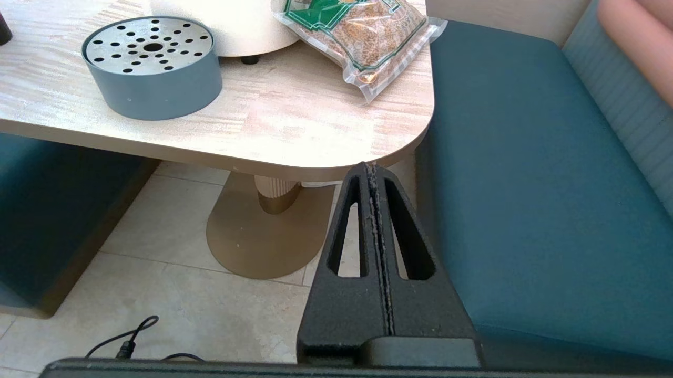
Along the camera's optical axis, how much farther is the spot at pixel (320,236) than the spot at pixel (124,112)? Around 749 mm deeper.
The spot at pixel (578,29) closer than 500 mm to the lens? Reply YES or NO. NO.
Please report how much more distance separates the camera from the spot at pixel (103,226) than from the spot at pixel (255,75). The gap is 569 mm.
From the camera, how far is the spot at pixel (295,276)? I'd say 960 mm.
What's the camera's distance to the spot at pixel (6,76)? 345 mm from the camera.
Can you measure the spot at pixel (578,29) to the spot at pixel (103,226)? Best guess: 1604 mm.
